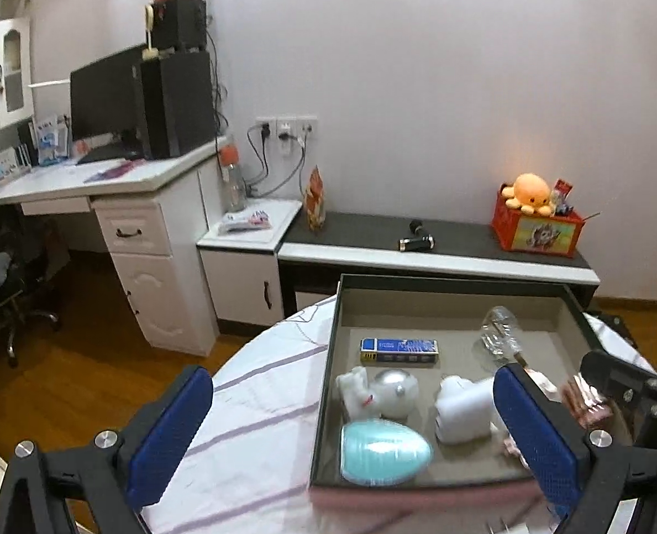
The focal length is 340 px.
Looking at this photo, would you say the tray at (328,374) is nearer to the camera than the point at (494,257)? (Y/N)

Y.

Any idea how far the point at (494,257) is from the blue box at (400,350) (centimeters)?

Approx. 92.0 cm.

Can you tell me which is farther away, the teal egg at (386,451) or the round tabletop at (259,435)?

The round tabletop.

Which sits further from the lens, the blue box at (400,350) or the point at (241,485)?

The blue box at (400,350).

